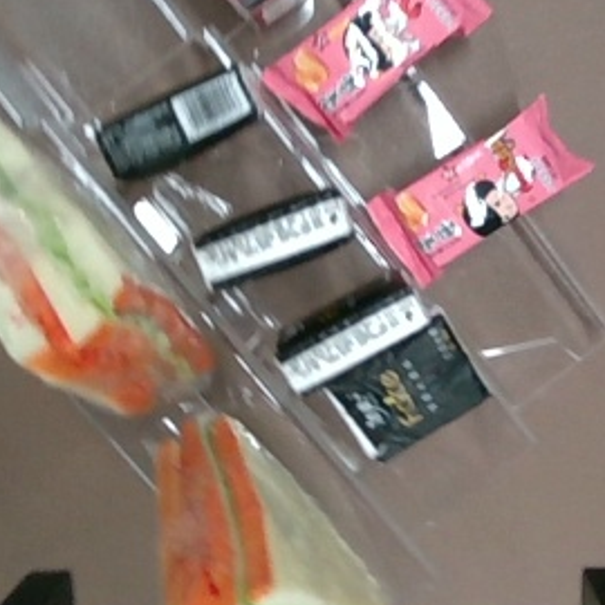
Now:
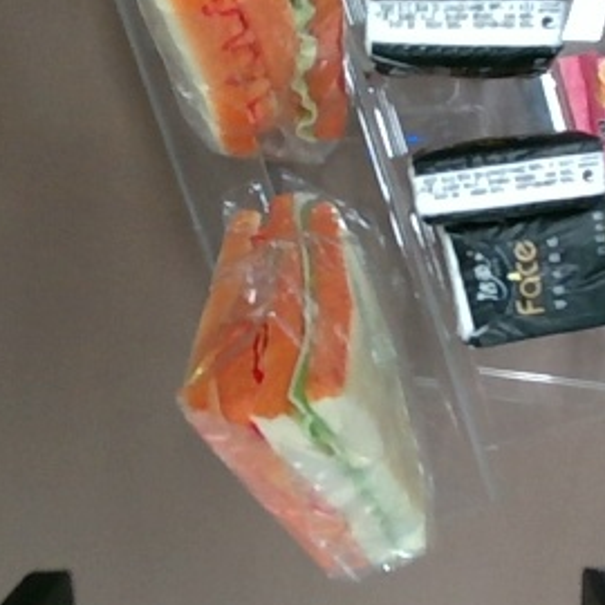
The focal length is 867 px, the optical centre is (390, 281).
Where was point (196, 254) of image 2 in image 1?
[141, 452]
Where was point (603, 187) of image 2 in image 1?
[424, 319]
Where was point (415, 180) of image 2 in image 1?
[283, 367]
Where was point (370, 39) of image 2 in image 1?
[207, 278]
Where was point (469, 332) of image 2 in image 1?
[373, 453]
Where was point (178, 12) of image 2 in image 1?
[59, 378]
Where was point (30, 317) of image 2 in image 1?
[24, 555]
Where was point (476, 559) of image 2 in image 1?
[464, 601]
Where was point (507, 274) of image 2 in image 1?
[383, 400]
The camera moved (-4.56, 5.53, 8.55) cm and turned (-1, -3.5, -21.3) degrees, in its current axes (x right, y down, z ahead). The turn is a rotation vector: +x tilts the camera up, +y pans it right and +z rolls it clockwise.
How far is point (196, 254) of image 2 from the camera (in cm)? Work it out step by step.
Same point in image 1: (141, 452)
Lens distortion: small
Corrected for the turn = (141, 452) rotated by (1, 3.5, 21.3) degrees = (156, 343)
Shift in y = 343 - 254 = 89 px
Pixels from centre = 343 - 281 = 62 px
Depth = (focal length · move down - pixels from centre · move ahead) / shift = (867 · 5.53 - 62 · 8.55) / 89 = (4794.51 - 530.1) / 89 = 4264.41 / 89 = 47.9 cm
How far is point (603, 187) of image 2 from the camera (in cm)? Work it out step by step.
Same point in image 1: (424, 319)
Lens distortion: small
Corrected for the turn = (424, 319) rotated by (1, 3.5, 21.3) degrees = (463, 324)
Shift in x = 463 - 603 = -140 px
Pixels from centre = 463 - 390 = 73 px
Depth = (focal length · move right - pixels from centre · move ahead) / shift = (867 · (-4.56) - 73 · 8.55) / (-140) = (-3953.52 - 624.15) / (-140) = -4577.67 / (-140) = 32.7 cm
